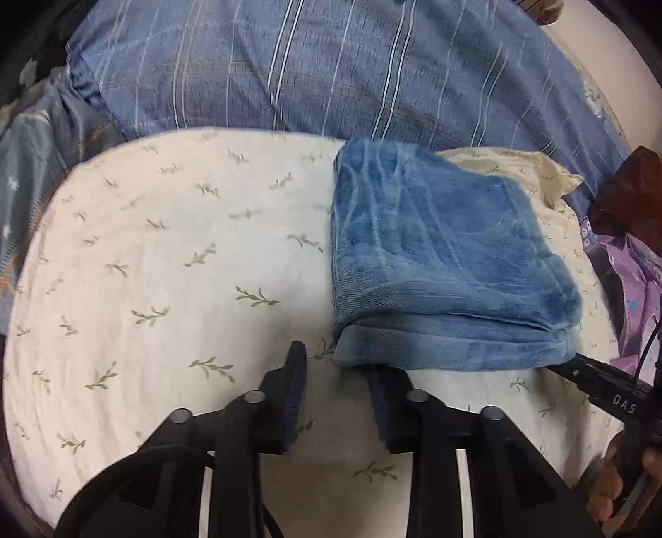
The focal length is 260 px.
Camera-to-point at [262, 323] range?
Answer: 5.6 in
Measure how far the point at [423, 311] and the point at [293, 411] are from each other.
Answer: 2.7 in
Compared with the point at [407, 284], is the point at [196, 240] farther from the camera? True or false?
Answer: True
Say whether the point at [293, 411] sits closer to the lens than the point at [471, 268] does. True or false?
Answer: True
